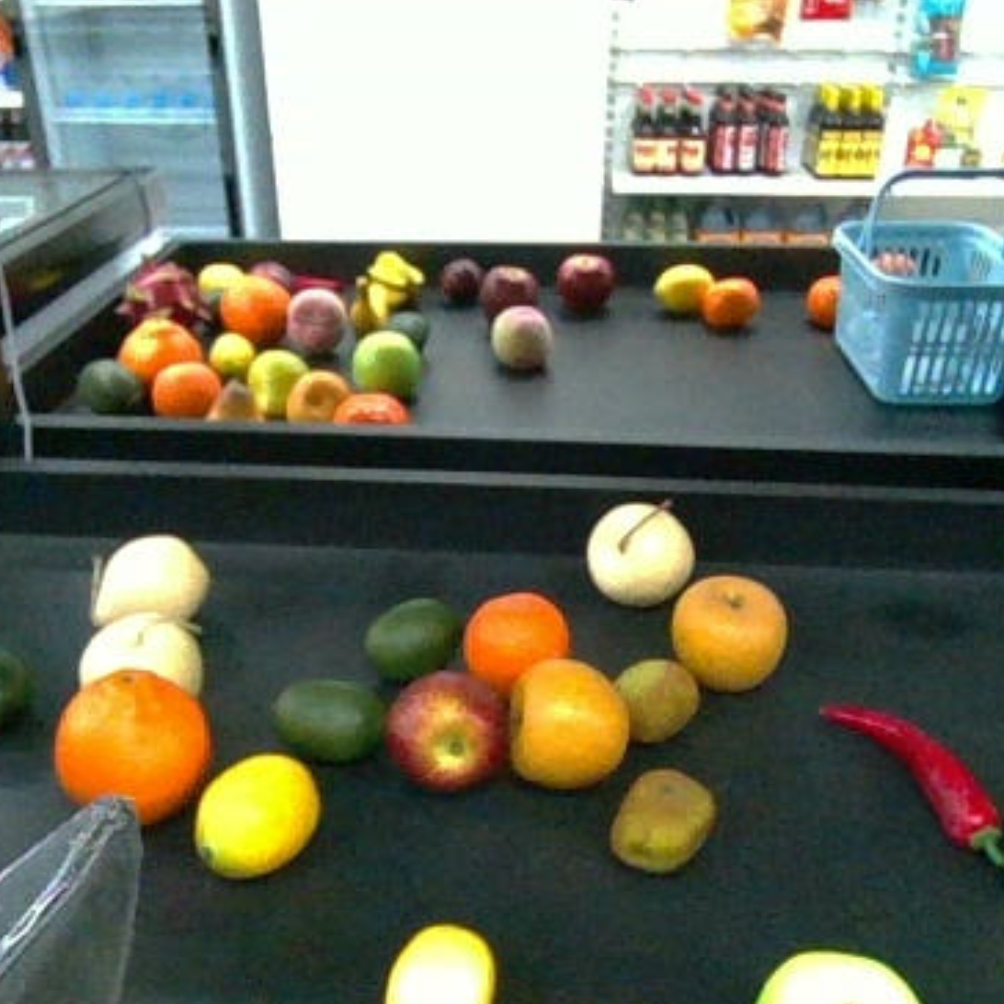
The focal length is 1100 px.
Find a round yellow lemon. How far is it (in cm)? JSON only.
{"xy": [257, 817], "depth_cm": 65.5}
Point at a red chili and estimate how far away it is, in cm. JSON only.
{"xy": [925, 765], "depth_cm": 73.4}
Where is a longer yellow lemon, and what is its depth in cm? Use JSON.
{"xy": [439, 997], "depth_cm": 55.6}
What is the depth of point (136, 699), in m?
0.69
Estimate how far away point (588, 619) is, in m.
0.94
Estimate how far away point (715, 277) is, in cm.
189.6
